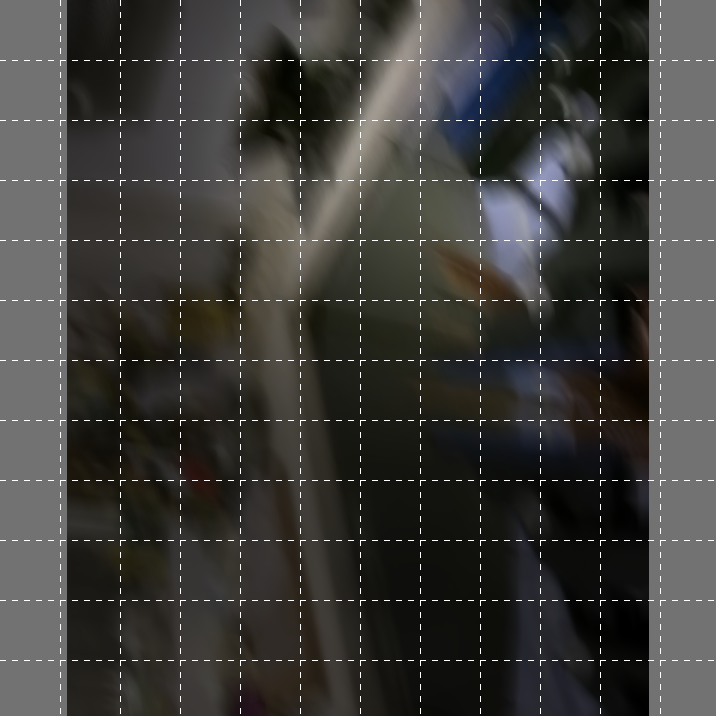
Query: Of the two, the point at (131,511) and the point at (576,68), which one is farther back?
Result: The point at (131,511).
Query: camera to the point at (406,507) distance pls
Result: 0.668 m.
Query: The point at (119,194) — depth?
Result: 1.118 m.
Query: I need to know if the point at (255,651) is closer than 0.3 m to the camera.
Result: No.
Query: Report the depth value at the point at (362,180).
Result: 0.742 m.
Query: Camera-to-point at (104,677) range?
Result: 0.817 m.
